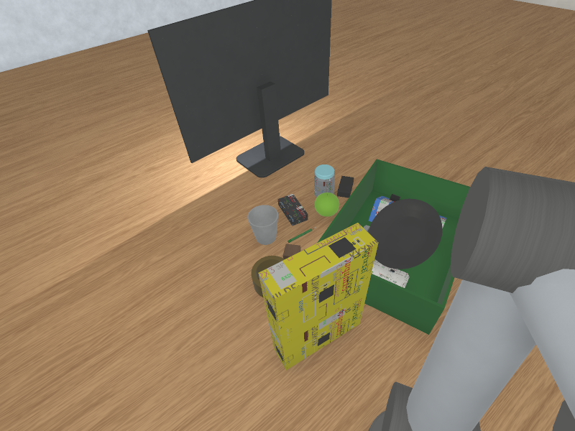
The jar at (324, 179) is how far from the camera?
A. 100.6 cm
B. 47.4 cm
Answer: A.
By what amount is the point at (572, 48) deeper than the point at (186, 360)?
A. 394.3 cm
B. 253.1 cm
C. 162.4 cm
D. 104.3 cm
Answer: D.
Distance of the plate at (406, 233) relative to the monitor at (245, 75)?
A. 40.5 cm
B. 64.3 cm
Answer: B.
